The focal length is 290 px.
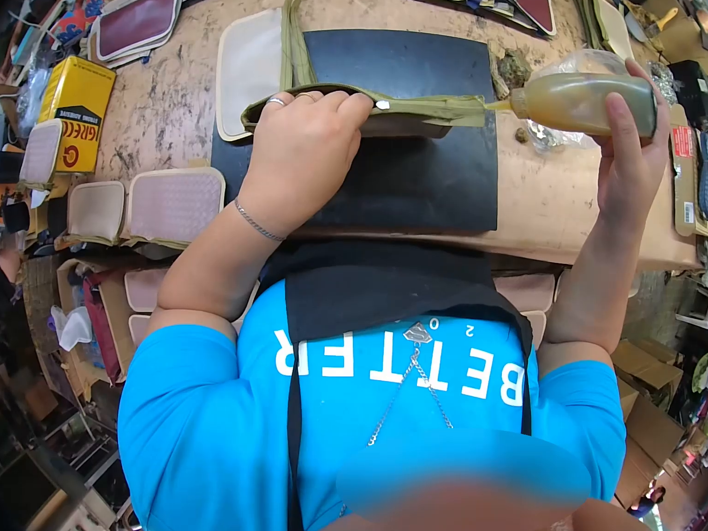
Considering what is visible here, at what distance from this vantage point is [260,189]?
208mm

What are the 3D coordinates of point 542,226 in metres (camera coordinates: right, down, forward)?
(0.296, -0.059, 0.372)

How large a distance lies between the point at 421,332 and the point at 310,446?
4.98 inches

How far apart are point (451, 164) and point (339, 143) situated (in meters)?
0.199

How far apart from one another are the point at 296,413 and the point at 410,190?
29.1cm

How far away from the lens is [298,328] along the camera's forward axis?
0.216m

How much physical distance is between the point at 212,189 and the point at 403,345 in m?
0.319

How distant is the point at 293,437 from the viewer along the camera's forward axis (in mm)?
157

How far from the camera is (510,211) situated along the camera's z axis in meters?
0.369

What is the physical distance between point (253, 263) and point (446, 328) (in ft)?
0.599

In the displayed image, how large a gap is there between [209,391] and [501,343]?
245 mm

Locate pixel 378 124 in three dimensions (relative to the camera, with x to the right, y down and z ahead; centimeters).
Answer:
(2.7, -16.3, 30.1)

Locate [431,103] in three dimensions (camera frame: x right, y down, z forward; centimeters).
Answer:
(7.0, -14.7, 22.2)

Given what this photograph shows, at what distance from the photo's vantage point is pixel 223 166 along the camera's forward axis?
34.8 cm

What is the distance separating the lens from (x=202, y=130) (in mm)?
365

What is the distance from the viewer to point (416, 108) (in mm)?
226

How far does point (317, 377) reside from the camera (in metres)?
0.198

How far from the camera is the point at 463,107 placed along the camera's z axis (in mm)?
213
